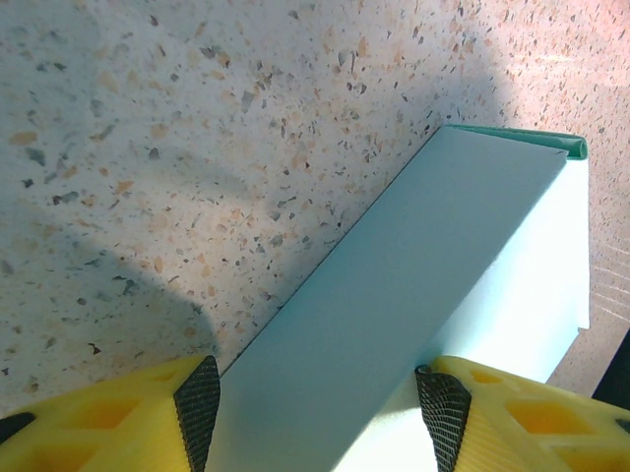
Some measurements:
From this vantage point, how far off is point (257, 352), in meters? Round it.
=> Roughly 0.10 meters
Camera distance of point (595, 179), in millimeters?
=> Roughly 224 millimeters
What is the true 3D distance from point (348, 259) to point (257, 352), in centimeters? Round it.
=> Roughly 4 centimeters
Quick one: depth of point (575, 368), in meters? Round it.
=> Roughly 0.37 meters
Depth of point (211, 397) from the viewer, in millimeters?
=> Roughly 91 millimeters
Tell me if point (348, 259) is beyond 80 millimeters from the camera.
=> Yes
